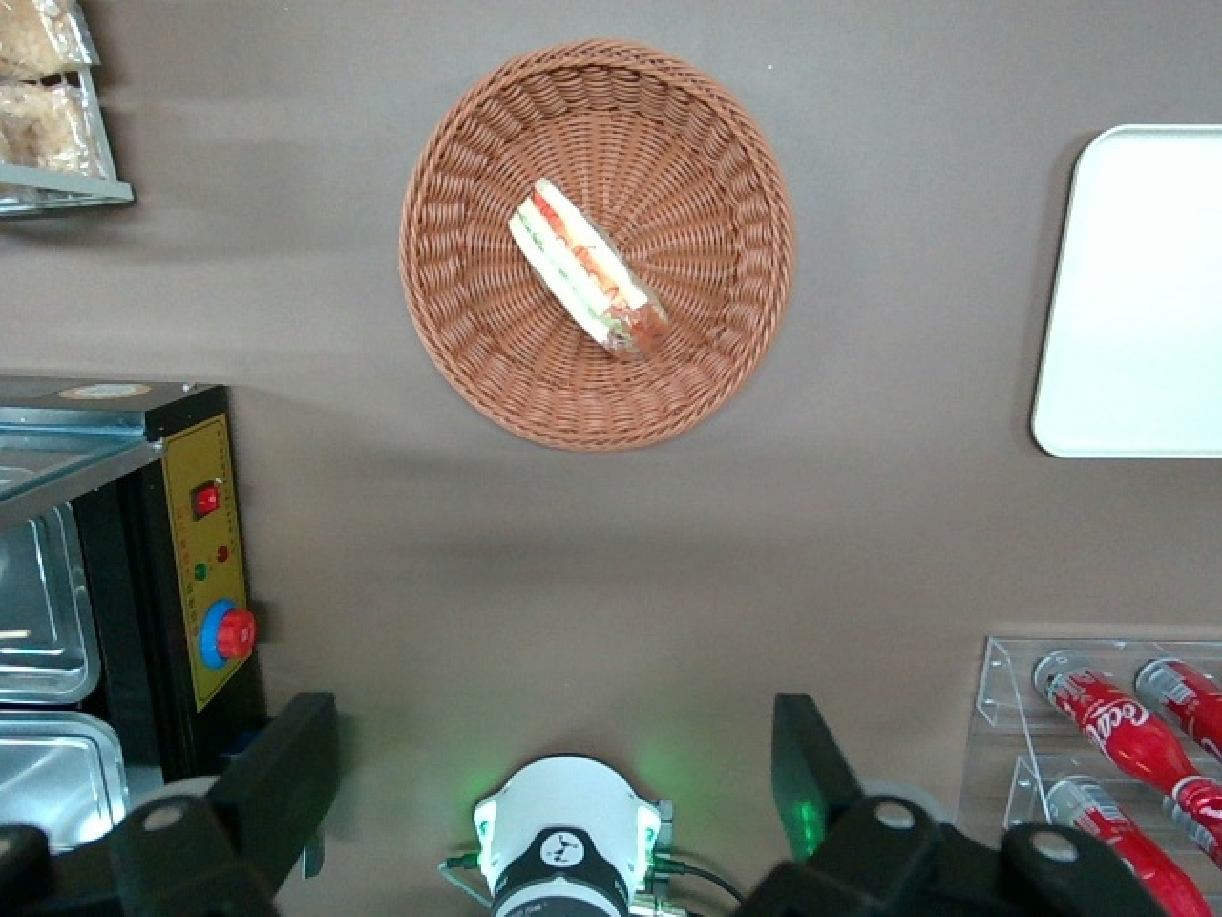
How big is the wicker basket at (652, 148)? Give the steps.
Real size: about 29.3 cm
Opposite edges: (456, 387), (738, 105)
Apparent size = sqrt((738 - 456)^2 + (387 - 105)^2) = 399 px
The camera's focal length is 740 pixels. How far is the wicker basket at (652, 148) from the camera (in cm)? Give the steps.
Depth = focal length * real size / apparent size = 740 * 29.3 / 399 = 54.3 cm
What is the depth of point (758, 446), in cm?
64.4
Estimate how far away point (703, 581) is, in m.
0.680
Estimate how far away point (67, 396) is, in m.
0.557
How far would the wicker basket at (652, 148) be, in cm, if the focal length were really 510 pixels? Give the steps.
Depth = focal length * real size / apparent size = 510 * 29.3 / 399 = 37.5 cm
